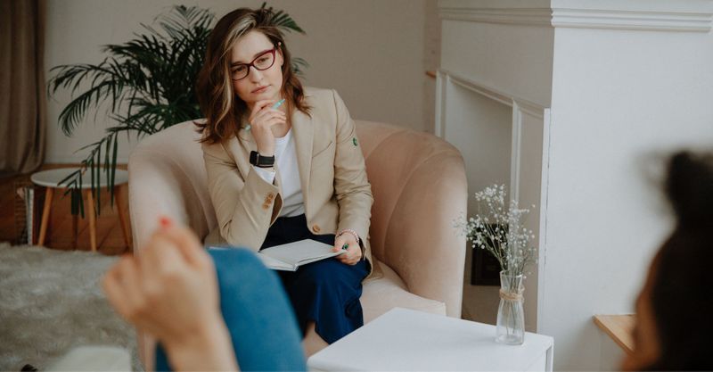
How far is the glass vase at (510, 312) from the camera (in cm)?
177.0
